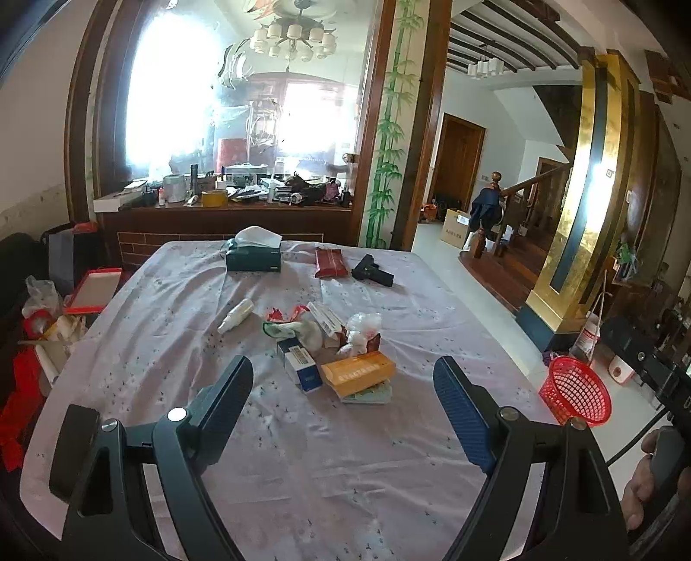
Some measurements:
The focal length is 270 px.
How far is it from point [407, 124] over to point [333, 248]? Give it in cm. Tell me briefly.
That's roughly 69.4 cm.
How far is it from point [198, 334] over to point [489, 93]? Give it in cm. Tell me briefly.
That's roughly 585.8 cm.
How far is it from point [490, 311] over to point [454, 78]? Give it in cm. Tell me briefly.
That's roughly 424.9 cm.
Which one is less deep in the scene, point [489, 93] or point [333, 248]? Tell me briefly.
The nearer one is point [333, 248].
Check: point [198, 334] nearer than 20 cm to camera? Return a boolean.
false
